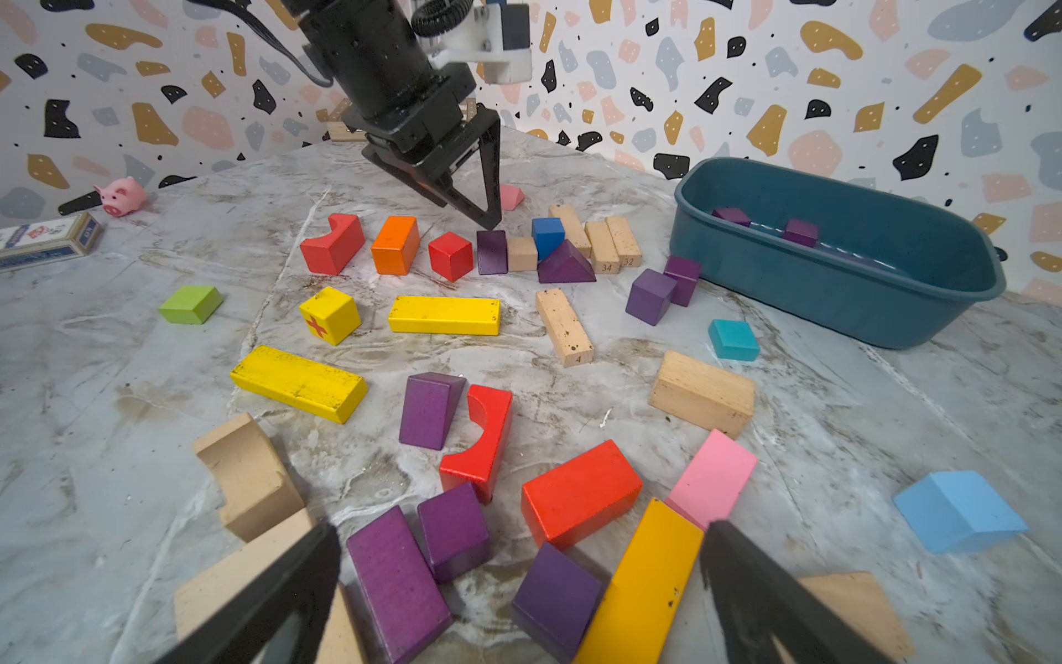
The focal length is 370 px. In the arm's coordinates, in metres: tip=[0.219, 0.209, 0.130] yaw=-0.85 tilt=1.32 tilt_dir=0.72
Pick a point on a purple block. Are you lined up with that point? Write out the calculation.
Purple block: pixel (407, 605)
Where the gripper would land if lowered vertically: (522, 652)
Offset right in the image: about -0.053 m
Offset up in the image: about 0.013 m
Image right, in the arm's axes = (cos(yaw), sin(yaw)) = (cos(-0.85), sin(-0.85)) = (0.660, -0.751)
Image up, in the arm's axes = (-sin(yaw), cos(yaw)) = (0.751, 0.660)
Move = offset right * image right + offset up * image up = -0.053 * (0.660, -0.751) + 0.013 * (0.751, 0.660) = (-0.025, 0.048) m
Target = tip + move = (0.219, 0.209) + (-0.025, 0.048) = (0.194, 0.257) m
Distance to move = sqrt((-0.025)^2 + 0.048^2) = 0.054 m
Lined up (within 0.02 m)? 0.054 >= 0.02, so no
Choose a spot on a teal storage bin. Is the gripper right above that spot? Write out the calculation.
Teal storage bin: pixel (890, 280)
Where the gripper would land if lowered vertically: (522, 652)
Offset right in the image: about 0.266 m
Offset up in the image: about 0.192 m
Image right, in the arm's axes = (cos(yaw), sin(yaw)) = (cos(-0.85), sin(-0.85)) = (0.660, -0.751)
Image up, in the arm's axes = (-sin(yaw), cos(yaw)) = (0.751, 0.660)
Move = offset right * image right + offset up * image up = 0.266 * (0.660, -0.751) + 0.192 * (0.751, 0.660) = (0.320, -0.073) m
Target = tip + move = (0.219, 0.209) + (0.320, -0.073) = (0.539, 0.136) m
Distance to move = sqrt(0.320^2 + (-0.073)^2) = 0.328 m
Lined up (within 0.02 m)? 0.328 >= 0.02, so no
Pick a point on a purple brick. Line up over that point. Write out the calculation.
Purple brick: pixel (451, 513)
Where the gripper would land if lowered vertically: (522, 652)
Offset right in the image: about -0.035 m
Offset up in the image: about 0.044 m
Image right, in the arm's axes = (cos(yaw), sin(yaw)) = (cos(-0.85), sin(-0.85)) = (0.660, -0.751)
Image up, in the arm's axes = (-sin(yaw), cos(yaw)) = (0.751, 0.660)
Move = offset right * image right + offset up * image up = -0.035 * (0.660, -0.751) + 0.044 * (0.751, 0.660) = (0.010, 0.055) m
Target = tip + move = (0.219, 0.209) + (0.010, 0.055) = (0.229, 0.264) m
Distance to move = sqrt(0.010^2 + 0.055^2) = 0.056 m
Lined up to begin with (within 0.02 m)? 0.056 >= 0.02, so no
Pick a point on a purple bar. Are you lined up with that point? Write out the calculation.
Purple bar: pixel (492, 247)
Where the gripper would land if lowered vertically: (522, 652)
Offset right in the image: about -0.034 m
Offset up in the image: about 0.289 m
Image right, in the arm's axes = (cos(yaw), sin(yaw)) = (cos(-0.85), sin(-0.85)) = (0.660, -0.751)
Image up, in the arm's axes = (-sin(yaw), cos(yaw)) = (0.751, 0.660)
Move = offset right * image right + offset up * image up = -0.034 * (0.660, -0.751) + 0.289 * (0.751, 0.660) = (0.195, 0.216) m
Target = tip + move = (0.219, 0.209) + (0.195, 0.216) = (0.414, 0.425) m
Distance to move = sqrt(0.195^2 + 0.216^2) = 0.291 m
Lined up (within 0.02 m)? 0.291 >= 0.02, so no
